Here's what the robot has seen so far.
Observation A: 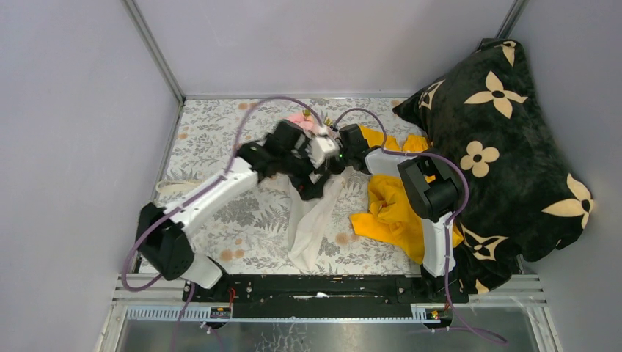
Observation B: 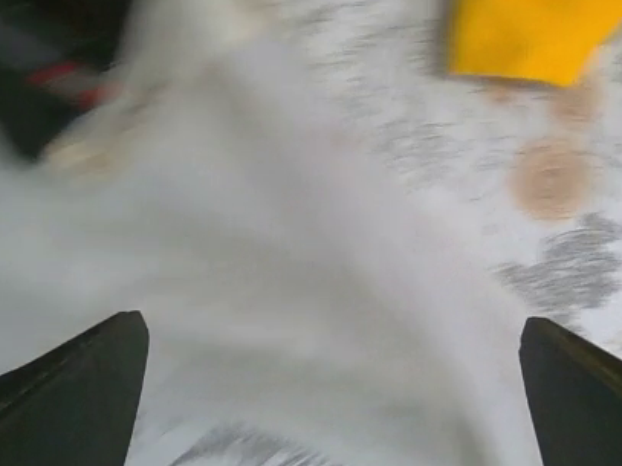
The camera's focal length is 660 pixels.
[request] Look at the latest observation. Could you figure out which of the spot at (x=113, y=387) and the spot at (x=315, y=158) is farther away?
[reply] The spot at (x=315, y=158)
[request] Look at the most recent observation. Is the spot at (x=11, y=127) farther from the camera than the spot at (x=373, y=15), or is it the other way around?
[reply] The spot at (x=373, y=15)
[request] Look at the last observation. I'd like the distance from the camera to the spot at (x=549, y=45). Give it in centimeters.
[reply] 28.7 centimetres
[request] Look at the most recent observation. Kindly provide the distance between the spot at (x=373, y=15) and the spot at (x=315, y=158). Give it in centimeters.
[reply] 7.2 centimetres
